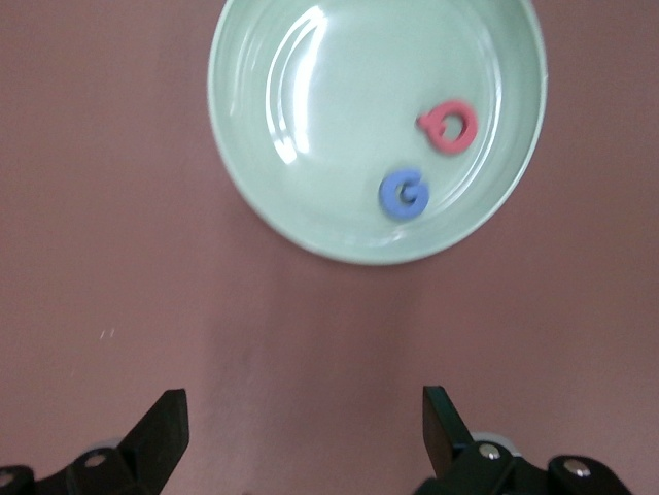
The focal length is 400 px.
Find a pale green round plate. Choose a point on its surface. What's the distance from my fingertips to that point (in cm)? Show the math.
Where the fingertips would meet: pixel (305, 394), depth: about 16.4 cm
Pale green round plate: pixel (377, 132), depth: about 25.6 cm
Ahead = object depth - fingertip depth = 25.6 - 16.4 = 9.2 cm
Right of the fingertips: about 4.0 cm
Down from the fingertips: about -13.5 cm
Distance = sqrt(ahead^2 + right^2 + down^2) = sqrt(9.2^2 + 4.0^2 + (-13.5)^2) = 16.8 cm
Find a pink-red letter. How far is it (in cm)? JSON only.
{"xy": [450, 126], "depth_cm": 25.6}
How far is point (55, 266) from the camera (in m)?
0.259
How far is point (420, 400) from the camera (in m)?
0.292
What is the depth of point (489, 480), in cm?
9.3
